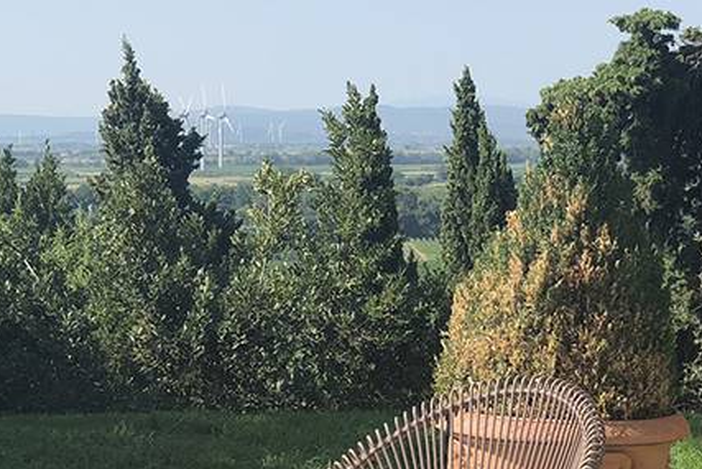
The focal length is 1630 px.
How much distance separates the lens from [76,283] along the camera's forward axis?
62.8ft

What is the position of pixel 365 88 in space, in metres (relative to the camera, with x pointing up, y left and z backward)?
(1.96, -0.19, -22.07)

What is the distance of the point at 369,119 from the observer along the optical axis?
21.6 metres

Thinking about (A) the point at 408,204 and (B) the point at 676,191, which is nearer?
(B) the point at 676,191

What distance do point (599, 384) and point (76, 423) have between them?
14.7 feet

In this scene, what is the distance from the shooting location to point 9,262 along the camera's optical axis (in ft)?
64.1

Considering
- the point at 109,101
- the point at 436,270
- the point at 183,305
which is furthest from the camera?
the point at 109,101

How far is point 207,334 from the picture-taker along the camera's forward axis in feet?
50.8

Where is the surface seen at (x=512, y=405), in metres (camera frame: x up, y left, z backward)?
(-0.55, -0.51, -5.25)

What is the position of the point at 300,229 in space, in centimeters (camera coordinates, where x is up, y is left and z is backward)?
(6, 63, -2018)

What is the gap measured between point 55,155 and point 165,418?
32874mm

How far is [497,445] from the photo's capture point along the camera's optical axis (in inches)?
205

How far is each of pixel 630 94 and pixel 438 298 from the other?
17.6ft

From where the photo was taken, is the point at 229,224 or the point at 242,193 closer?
the point at 229,224

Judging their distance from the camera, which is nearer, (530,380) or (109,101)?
(530,380)

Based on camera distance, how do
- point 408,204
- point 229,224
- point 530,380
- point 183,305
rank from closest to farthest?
point 530,380, point 183,305, point 229,224, point 408,204

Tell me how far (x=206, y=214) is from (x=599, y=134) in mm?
18861

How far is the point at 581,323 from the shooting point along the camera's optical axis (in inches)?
221

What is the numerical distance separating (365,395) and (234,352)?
4.64 feet

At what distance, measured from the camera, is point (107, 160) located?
36.3 m

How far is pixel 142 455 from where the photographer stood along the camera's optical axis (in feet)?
27.2

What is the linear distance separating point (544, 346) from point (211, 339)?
1015 centimetres

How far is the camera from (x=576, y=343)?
559 centimetres
